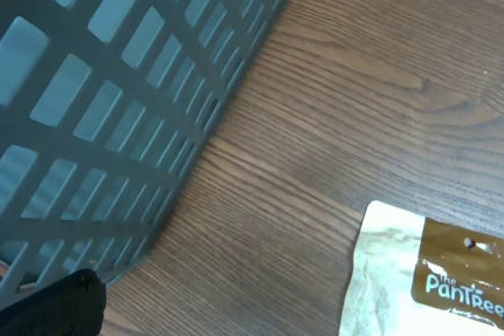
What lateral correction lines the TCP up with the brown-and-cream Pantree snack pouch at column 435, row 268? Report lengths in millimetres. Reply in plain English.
The lateral move that lines the hand up with the brown-and-cream Pantree snack pouch at column 435, row 268 is 96 millimetres right.
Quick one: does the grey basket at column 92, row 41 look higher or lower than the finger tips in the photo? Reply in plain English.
The grey basket at column 92, row 41 is higher in the photo.
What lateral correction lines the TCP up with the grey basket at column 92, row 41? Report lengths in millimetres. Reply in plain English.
The lateral move that lines the hand up with the grey basket at column 92, row 41 is 75 millimetres left.
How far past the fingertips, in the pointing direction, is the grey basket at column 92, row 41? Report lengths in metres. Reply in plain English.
Looking down the gripper's axis, the fingertips are behind the grey basket at column 92, row 41 by 0.073 metres.
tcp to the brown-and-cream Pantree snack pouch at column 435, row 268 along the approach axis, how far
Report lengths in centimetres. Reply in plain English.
Counting only the direction the gripper points, the brown-and-cream Pantree snack pouch at column 435, row 268 is ahead of the jaw tips by 13.3 centimetres.
